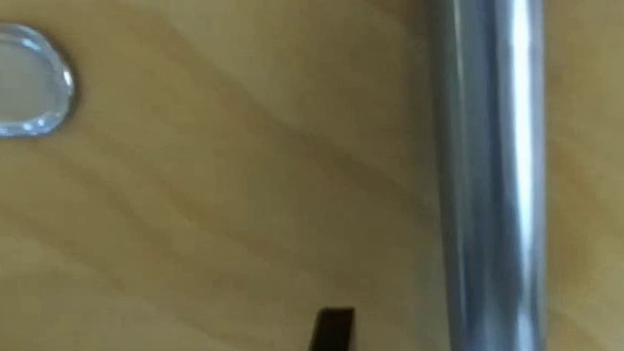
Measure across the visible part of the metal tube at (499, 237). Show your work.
Physical size ≈ 2.2 cm
Edges: (443, 239), (544, 236)
Size in pixels = √((544 − 443)² + (239 − 236)²) = 101 px
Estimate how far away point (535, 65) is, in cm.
15.8
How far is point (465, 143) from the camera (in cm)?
16.2
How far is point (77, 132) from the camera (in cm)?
18.0
